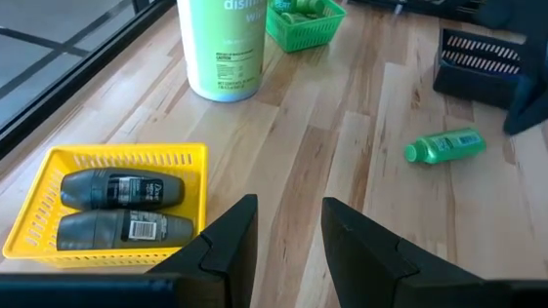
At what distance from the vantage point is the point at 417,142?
1.279ft

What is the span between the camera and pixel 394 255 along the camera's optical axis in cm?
6.6

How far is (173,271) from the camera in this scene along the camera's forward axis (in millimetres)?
58

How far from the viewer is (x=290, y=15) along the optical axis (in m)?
0.501

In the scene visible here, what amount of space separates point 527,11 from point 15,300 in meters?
0.329

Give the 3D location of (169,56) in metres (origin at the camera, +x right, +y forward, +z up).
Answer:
(-0.168, 0.503, 0.157)

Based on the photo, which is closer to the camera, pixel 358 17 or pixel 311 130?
pixel 311 130

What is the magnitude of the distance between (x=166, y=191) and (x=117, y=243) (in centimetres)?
6.8

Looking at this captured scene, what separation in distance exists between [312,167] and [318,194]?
0.039 meters

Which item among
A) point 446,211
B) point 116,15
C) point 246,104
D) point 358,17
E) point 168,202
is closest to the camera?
point 168,202

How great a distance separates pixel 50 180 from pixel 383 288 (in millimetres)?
319

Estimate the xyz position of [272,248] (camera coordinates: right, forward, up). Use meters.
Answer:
(-0.002, 0.311, -0.093)

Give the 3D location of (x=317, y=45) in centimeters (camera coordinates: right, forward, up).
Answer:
(7.4, 54.7, 18.6)

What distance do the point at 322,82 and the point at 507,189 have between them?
27.6 cm

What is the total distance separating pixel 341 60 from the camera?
0.532 meters

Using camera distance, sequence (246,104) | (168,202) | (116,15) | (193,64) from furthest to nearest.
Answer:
(116,15) → (246,104) → (193,64) → (168,202)

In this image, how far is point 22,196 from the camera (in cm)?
32.2

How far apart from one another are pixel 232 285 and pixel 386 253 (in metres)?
0.032

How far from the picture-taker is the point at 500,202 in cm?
36.9

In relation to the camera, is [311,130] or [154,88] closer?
[311,130]

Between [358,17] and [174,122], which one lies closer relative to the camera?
[174,122]

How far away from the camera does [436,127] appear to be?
0.443 metres

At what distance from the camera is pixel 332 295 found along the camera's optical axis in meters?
0.287
